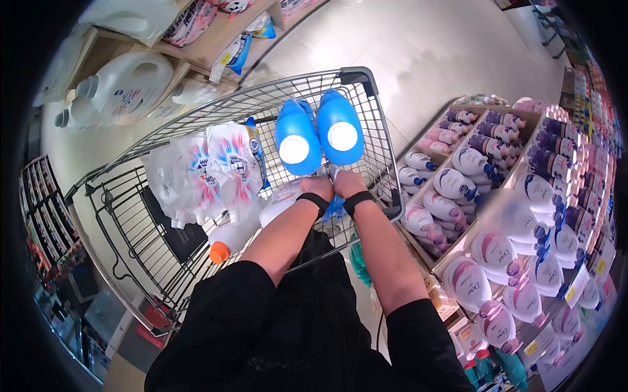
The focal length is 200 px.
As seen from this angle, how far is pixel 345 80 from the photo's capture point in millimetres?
350

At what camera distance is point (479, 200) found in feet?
2.086

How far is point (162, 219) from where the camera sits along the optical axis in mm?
471

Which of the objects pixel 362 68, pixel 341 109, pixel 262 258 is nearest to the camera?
pixel 262 258

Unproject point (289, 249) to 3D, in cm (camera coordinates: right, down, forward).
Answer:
(-5.6, 7.4, 32.0)

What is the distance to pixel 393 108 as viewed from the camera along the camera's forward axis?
110.2 cm

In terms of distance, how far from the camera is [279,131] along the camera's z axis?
43.1cm

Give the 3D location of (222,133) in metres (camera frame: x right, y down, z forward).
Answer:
(-0.275, -0.192, 0.470)

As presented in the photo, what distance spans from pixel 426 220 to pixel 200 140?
832mm

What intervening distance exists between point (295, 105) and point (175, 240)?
533 millimetres

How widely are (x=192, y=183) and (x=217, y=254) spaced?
211 millimetres

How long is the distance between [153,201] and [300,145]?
1.613 feet

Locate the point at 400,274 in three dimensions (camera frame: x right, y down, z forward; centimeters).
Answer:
(11.5, 10.6, 27.2)

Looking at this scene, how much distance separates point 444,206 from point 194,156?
34.77 inches

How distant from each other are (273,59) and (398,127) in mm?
878

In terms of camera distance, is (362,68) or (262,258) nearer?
(262,258)

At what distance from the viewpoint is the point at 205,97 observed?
704mm

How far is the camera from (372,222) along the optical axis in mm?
346

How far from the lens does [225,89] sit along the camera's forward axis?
0.866 meters

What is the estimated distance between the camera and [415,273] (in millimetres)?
264

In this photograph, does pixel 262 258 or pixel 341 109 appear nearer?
pixel 262 258

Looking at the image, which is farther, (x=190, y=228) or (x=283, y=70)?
(x=283, y=70)

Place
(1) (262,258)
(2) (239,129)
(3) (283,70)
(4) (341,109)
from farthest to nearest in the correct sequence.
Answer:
(3) (283,70) → (2) (239,129) → (4) (341,109) → (1) (262,258)
